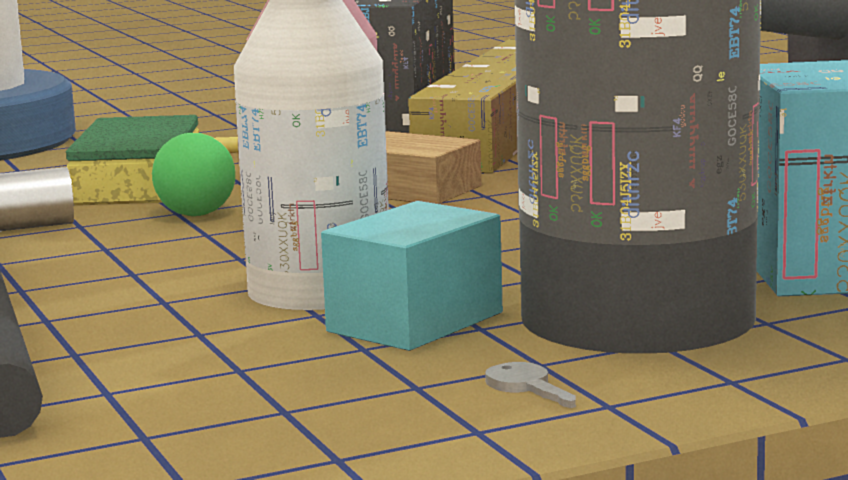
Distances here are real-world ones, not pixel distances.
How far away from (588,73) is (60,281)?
0.857 feet

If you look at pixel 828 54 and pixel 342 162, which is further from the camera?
pixel 828 54

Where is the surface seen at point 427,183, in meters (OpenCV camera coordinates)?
(0.002, -0.027, 0.845)

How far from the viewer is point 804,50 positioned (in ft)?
2.814

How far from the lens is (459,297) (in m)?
0.651

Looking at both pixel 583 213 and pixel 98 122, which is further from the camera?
pixel 98 122

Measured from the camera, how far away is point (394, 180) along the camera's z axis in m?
0.855

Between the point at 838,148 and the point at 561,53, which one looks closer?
the point at 561,53

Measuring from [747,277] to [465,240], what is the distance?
10.4cm

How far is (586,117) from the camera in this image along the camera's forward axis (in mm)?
605

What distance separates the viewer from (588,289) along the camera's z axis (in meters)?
0.621

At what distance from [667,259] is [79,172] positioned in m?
0.360

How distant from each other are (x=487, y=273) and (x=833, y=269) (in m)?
0.136

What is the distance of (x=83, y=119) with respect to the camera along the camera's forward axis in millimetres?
1094

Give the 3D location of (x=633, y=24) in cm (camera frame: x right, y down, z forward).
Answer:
(7.1, -7.3, 59.2)

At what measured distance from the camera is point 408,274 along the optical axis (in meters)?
0.625

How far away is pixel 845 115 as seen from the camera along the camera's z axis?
2.178 feet
